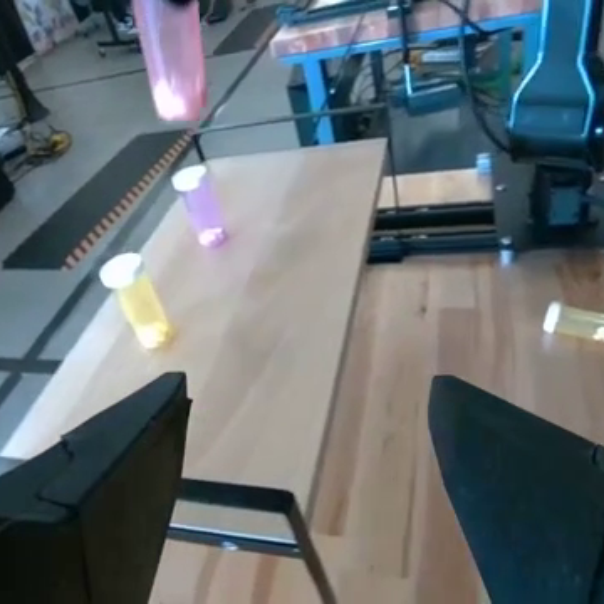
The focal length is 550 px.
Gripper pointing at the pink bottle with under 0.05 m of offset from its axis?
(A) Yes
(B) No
B
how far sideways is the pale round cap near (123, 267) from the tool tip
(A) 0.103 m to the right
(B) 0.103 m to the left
B
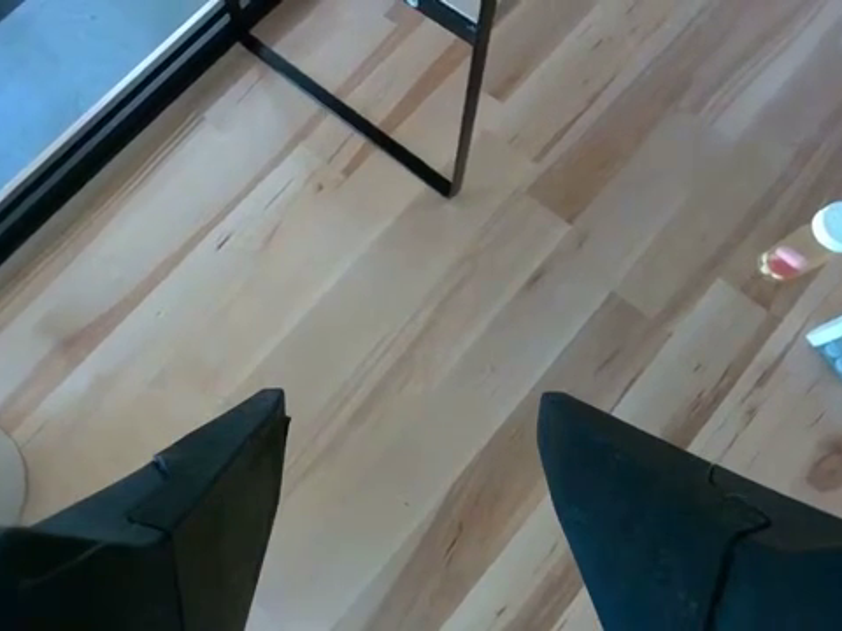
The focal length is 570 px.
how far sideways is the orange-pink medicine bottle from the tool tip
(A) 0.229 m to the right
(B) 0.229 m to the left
A
